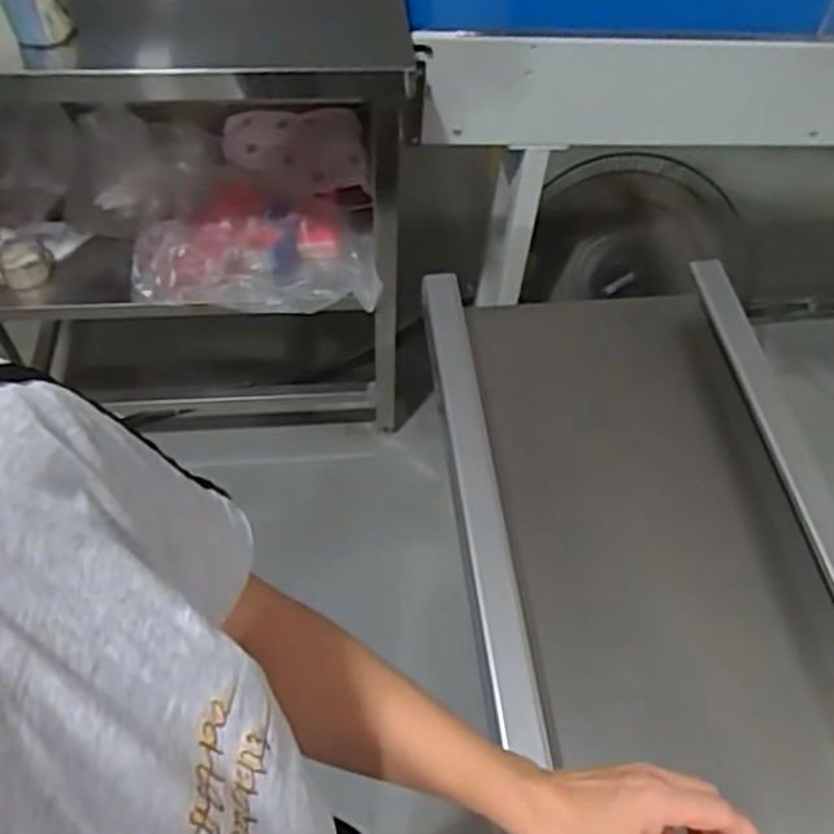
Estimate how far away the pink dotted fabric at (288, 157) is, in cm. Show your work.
Edges: (223, 154), (366, 150)
True size ≈ 26.9 cm
Size in pixels = √((366 - 223)² + (154 - 150)²) = 143 px
Focal length ≈ 790 px
Depth = focal length · true size / size in pixels = 790 · 26.9 / 143 = 148.6 cm
